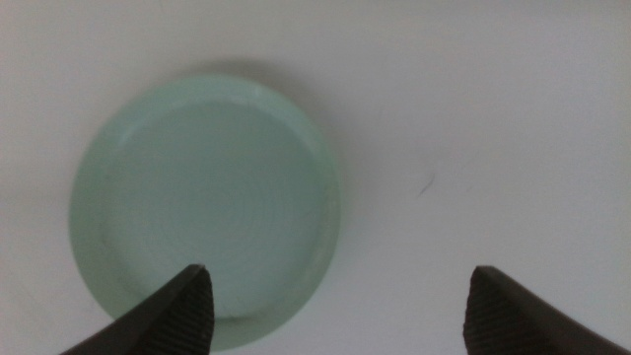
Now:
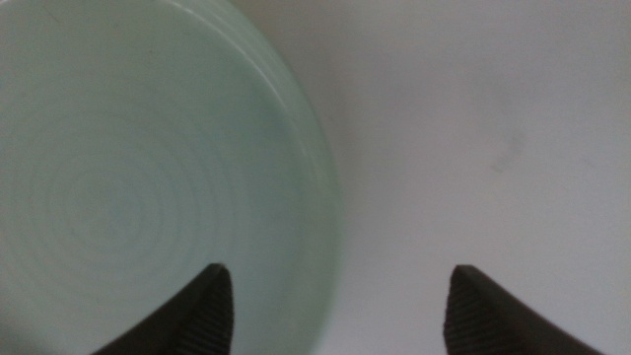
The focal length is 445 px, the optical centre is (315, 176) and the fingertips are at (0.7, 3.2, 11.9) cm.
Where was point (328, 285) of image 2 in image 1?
[333, 255]
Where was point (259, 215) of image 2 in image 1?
[297, 212]
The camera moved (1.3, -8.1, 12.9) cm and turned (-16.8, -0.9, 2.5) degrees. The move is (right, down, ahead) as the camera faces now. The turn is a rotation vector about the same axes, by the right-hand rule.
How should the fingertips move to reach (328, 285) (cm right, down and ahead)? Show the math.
In image 1: (333, 255)
Lens distortion: small
Corrected for the turn = (333, 255) rotated by (16.8, 0.9, -2.5) degrees = (340, 123)
Parallax in y = 123 − 285 = -162 px
Pixels from centre = 123 − 176 = -53 px
Depth = (focal length × move down − pixels from centre × move ahead) ÷ parallax = (445 × (-8.1) − (-53) × 12.9) ÷ (-162) = (-3604.5 − (-683.7)) ÷ (-162) = -2920.8 ÷ (-162) = 18.0 cm
Right of the camera = (x − centre x) × depth ÷ focal length = (328 − 315) × 18.0 ÷ 445 = 0.5 cm
Down from the camera = (y − centre y) × depth ÷ focal length = (285 − 176) × 18.0 ÷ 445 = 4.4 cm
Offset = (right, down, depth) − fingertips = (0.5, 4.4, 18.0) − (0.7, 3.2, 11.9) = (-0.2, 1.2, 6.1) cm
If I closed now, would that point be between the fingertips? no
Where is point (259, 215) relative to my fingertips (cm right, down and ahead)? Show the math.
In image 1: (297, 212)
Lens distortion: small
Corrected for the turn = (297, 212) rotated by (16.8, 0.9, -2.5) degrees = (302, 81)
Parallax in y = 81 − 215 = -134 px
Pixels from centre = 81 − 176 = -95 px
Depth = (focal length × move down − pixels from centre × move ahead) ÷ parallax = (445 × (-8.1) − (-95) × 12.9) ÷ (-134) = (-3604.5 − (-1225.5)) ÷ (-134) = -2379 ÷ (-134) = 17.8 cm
Right of the camera = (x − centre x) × depth ÷ focal length = (259 − 315) × 17.8 ÷ 445 = -2.2 cm
Down from the camera = (y − centre y) × depth ÷ focal length = (215 − 176) × 17.8 ÷ 445 = 1.6 cm
Offset = (right, down, depth) − fingertips = (-2.2, 1.6, 17.8) − (0.7, 3.2, 11.9) = (-2.9, -1.6, 5.9) cm
If I closed now, would that point be between the fingertips? no
